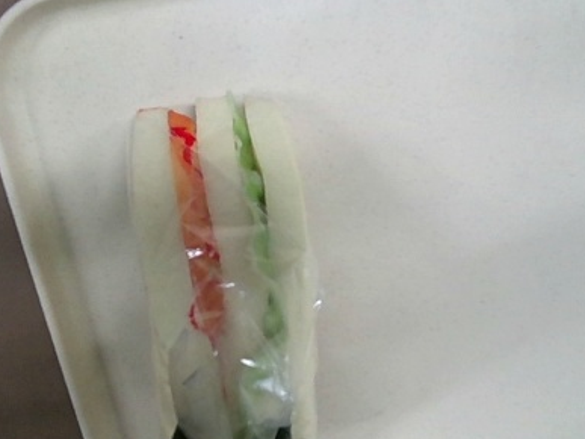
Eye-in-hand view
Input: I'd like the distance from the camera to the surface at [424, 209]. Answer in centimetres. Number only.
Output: 22
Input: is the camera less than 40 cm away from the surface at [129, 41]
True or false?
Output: True.
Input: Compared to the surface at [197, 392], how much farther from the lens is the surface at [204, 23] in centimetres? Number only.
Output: 8
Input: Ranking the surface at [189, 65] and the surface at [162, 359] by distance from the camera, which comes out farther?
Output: surface at [189, 65]
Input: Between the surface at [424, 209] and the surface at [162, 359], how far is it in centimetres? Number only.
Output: 13
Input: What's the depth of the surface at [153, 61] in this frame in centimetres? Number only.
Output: 20
